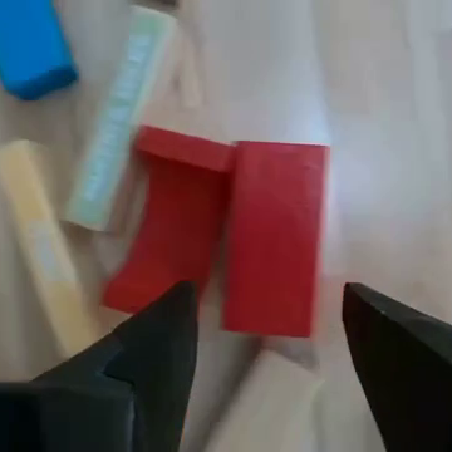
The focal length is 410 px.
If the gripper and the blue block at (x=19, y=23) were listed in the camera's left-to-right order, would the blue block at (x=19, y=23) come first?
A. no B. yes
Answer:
B. yes
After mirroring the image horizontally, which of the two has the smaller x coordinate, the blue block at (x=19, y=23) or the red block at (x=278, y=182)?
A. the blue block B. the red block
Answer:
B. the red block
